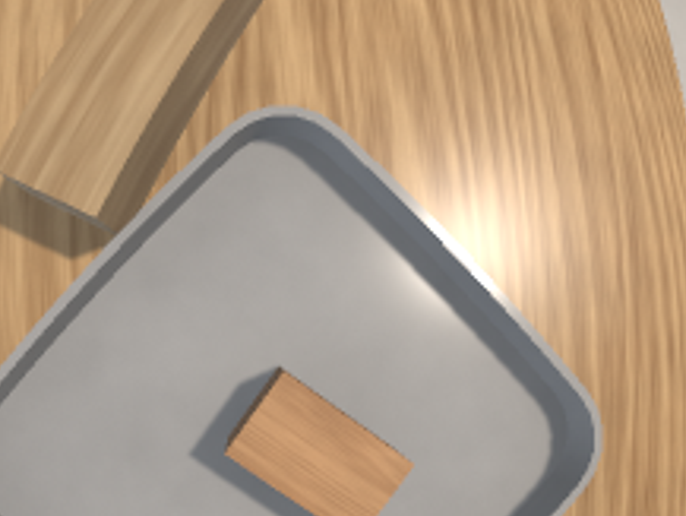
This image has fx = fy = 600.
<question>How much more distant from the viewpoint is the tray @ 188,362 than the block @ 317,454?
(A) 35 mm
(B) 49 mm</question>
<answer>A</answer>
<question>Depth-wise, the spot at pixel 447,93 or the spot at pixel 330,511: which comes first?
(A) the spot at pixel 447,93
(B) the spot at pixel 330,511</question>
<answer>B</answer>
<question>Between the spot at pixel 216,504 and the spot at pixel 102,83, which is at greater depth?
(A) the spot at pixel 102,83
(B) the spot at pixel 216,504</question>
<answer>B</answer>
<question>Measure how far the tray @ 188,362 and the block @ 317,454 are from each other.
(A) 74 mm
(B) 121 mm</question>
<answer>A</answer>
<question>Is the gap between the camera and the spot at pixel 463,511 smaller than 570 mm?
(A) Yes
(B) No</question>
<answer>A</answer>
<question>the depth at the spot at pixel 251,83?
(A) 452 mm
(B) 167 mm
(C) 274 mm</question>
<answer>C</answer>
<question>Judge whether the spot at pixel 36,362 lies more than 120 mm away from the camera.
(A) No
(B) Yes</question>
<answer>B</answer>
